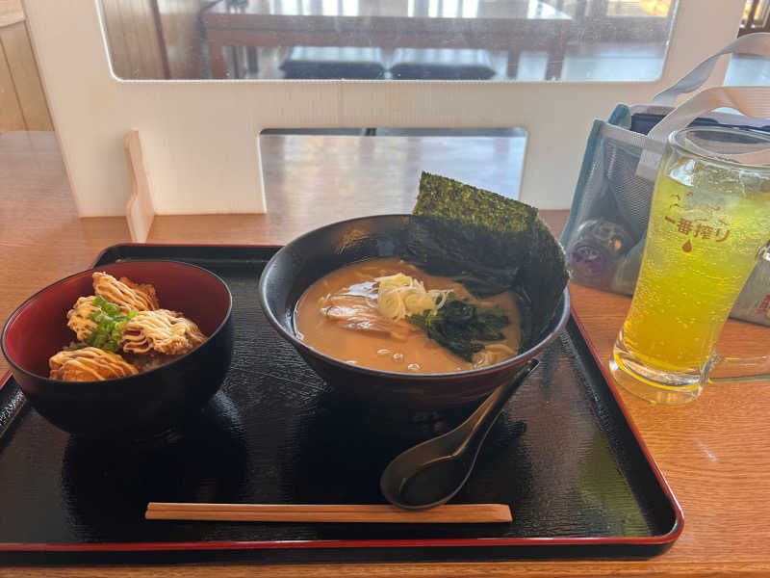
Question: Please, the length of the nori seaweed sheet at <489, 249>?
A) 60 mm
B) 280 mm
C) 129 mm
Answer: C

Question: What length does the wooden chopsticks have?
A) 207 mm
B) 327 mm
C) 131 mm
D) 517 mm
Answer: A

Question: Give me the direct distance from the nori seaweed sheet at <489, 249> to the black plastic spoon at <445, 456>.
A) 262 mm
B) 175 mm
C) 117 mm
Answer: B

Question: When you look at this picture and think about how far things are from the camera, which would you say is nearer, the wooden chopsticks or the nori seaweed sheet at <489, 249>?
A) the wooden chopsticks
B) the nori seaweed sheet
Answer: A

